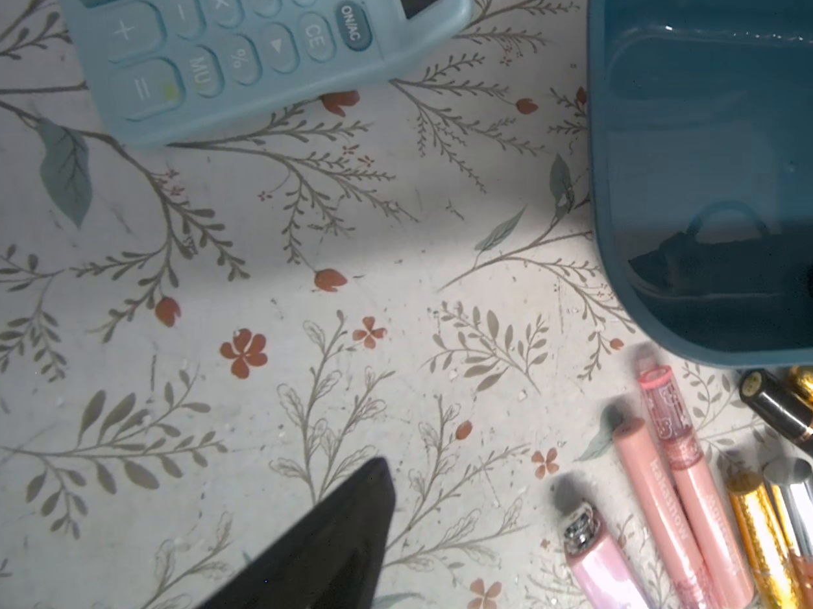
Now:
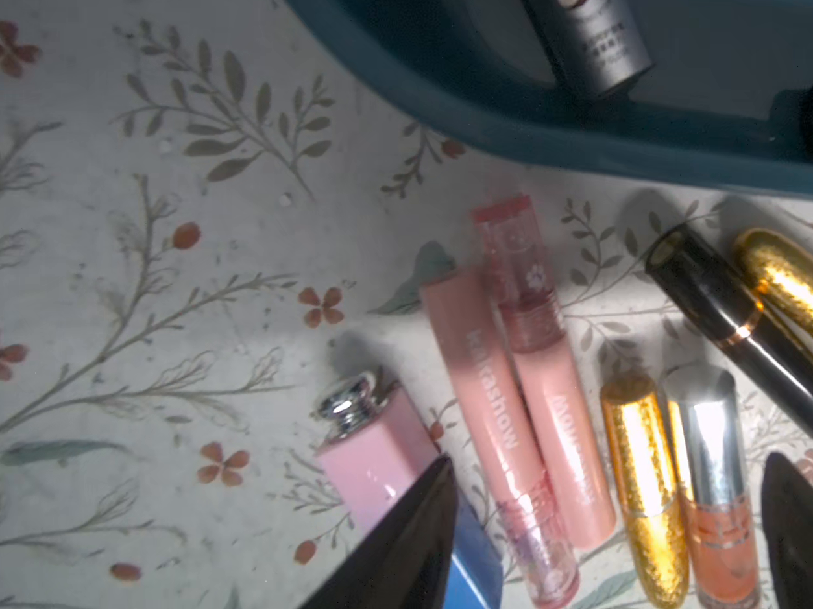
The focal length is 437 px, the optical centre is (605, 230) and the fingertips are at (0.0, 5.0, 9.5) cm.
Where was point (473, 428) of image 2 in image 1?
[655, 530]
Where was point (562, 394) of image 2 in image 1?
[709, 494]
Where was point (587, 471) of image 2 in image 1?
[730, 548]
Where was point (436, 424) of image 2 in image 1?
[622, 535]
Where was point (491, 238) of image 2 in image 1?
[651, 397]
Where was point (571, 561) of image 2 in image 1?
out of view
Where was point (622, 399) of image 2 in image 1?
[744, 490]
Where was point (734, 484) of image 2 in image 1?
out of view
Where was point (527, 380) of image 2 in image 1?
[684, 489]
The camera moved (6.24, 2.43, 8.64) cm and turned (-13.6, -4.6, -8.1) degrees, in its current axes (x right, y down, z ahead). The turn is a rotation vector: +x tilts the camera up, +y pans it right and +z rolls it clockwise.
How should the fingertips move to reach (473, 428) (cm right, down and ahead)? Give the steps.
Match in image 1: (655, 530)
Lens distortion: small
Without the rotation = (655, 530) rotated by (13.6, 4.6, 8.1) degrees = (651, 404)
Shift in x = 651 - 473 = 178 px
Pixels from centre = 651 - 605 = 46 px
Depth = (focal length * move right - pixels from centre * move ahead) / shift = (437 * 6.24 - 46 * 8.64) / 178 = (2726.88 - 397.44) / 178 = 2329.44 / 178 = 13.1 cm
Right of the camera: about -4.0 cm
Down from the camera: about 5.6 cm
Offset = (right, down, depth) - fingertips = (-4.0, 5.6, 13.1) - (0.0, 5.0, 9.5) = (-4.0, 0.6, 3.6) cm
Between the fingers? no
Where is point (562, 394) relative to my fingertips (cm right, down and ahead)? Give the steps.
Match in image 1: (709, 494)
Lens distortion: small
Without the rotation = (709, 494) rotated by (13.6, 4.6, 8.1) degrees = (705, 384)
Shift in x = 705 - 562 = 143 px
Pixels from centre = 705 - 605 = 100 px
Depth = (focal length * move right - pixels from centre * move ahead) / shift = (437 * 6.24 - 100 * 8.64) / 143 = (2726.88 - 864) / 143 = 1862.88 / 143 = 13.0 cm
Right of the camera: about -1.3 cm
Down from the camera: about 4.6 cm
Offset = (right, down, depth) - fingertips = (-1.3, 4.6, 13.0) - (0.0, 5.0, 9.5) = (-1.3, -0.4, 3.5) cm
Between the fingers? no
